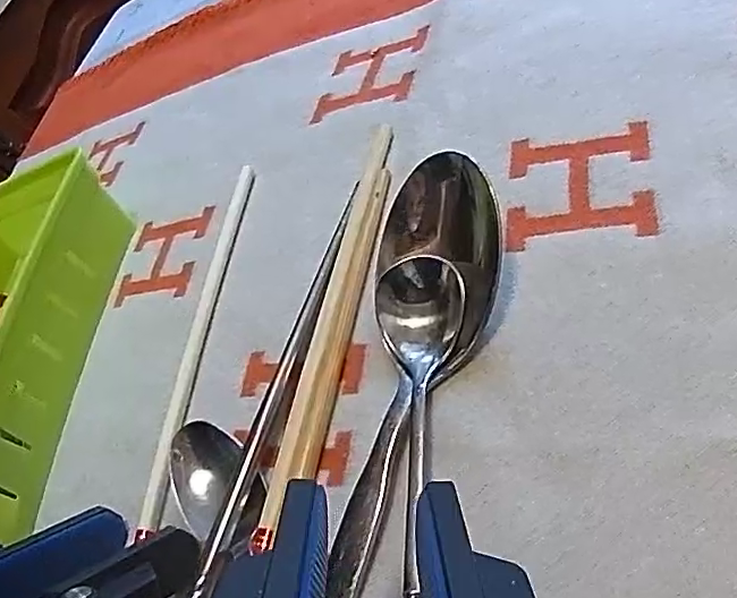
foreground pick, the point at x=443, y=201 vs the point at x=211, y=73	the point at x=443, y=201
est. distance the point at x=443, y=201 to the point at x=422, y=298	1.1 inches
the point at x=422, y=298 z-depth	7.5 inches
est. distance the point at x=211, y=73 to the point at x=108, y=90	4.5 inches
